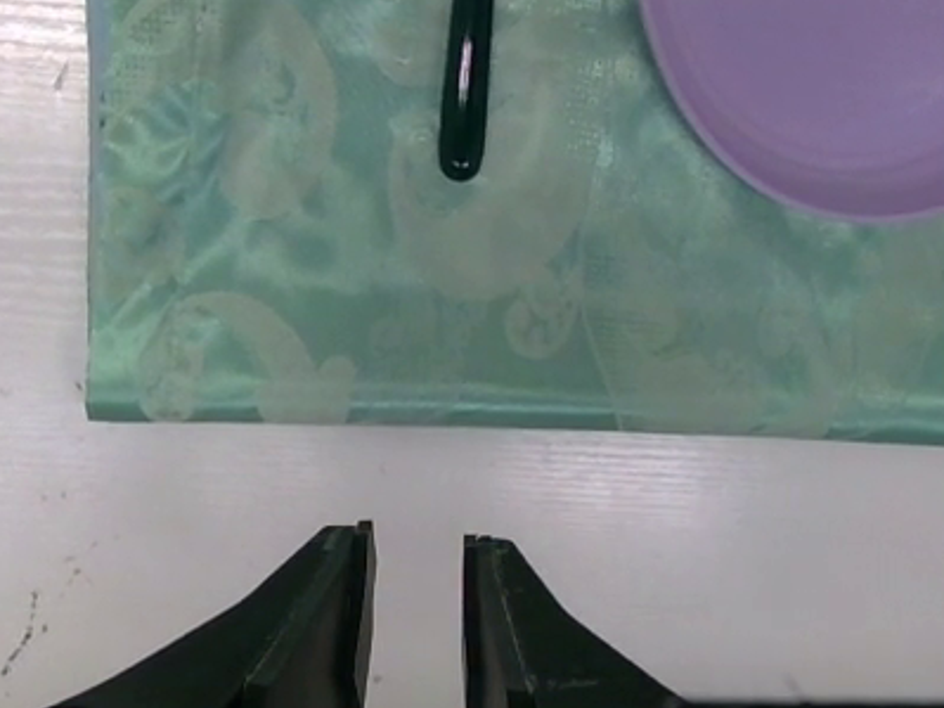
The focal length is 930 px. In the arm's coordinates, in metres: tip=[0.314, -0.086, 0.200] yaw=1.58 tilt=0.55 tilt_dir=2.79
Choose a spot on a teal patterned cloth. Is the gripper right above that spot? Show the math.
Teal patterned cloth: pixel (294, 268)
Going straight down, the gripper lands at: (321, 305)
Error right in the image ≈ -0.008 m
Error up in the image ≈ 0.013 m
Image right, in the arm's axes = (cos(yaw), sin(yaw)) = (cos(1.58), sin(1.58)) = (-0.009, 1.000)
Image up, in the arm's axes = (-sin(yaw), cos(yaw)) = (-1.000, -0.009)
Move = error right × image right + error up × image up = -0.008 × (-0.009, 1.000) + 0.013 × (-1.000, -0.009) = (-0.013, -0.008) m
Goal = tip + move = (0.314, -0.086) + (-0.013, -0.008) = (0.301, -0.094) m
Distance to move = √((-0.013)² + (-0.008)²) = 0.015 m
Lined up (within 0.02 m)? 0.015 < 0.02, so yes
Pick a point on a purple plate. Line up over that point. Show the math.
Purple plate: pixel (878, 39)
Going straight down, the gripper lands at: (321, 305)
Error right in the image ≈ 0.194 m
Error up in the image ≈ 0.086 m
Image right, in the arm's axes = (cos(yaw), sin(yaw)) = (cos(1.58), sin(1.58)) = (-0.009, 1.000)
Image up, in the arm's axes = (-sin(yaw), cos(yaw)) = (-1.000, -0.009)
Move = error right × image right + error up × image up = 0.194 × (-0.009, 1.000) + 0.086 × (-1.000, -0.009) = (-0.088, 0.193) m
Goal = tip + move = (0.314, -0.086) + (-0.088, 0.193) = (0.226, 0.107) m
Distance to move = √((-0.088)² + 0.193²) = 0.212 m
Lined up before the move (within 0.02 m)? 0.212 ≥ 0.02, so no
